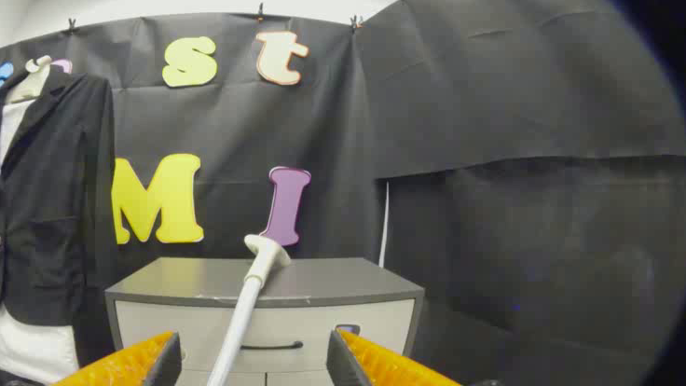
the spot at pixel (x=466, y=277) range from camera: 70.4 centimetres.
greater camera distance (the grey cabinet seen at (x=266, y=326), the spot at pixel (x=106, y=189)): The spot at pixel (x=106, y=189).
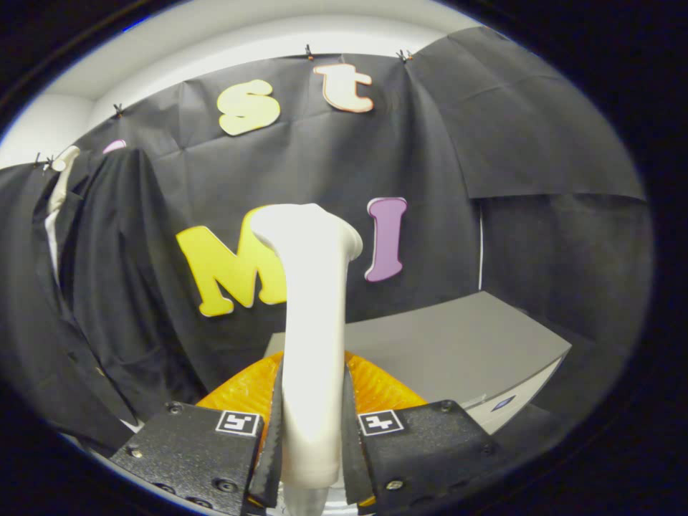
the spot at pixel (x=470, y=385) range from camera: 23.4 centimetres.
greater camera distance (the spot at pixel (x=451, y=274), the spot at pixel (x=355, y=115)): The spot at pixel (x=451, y=274).
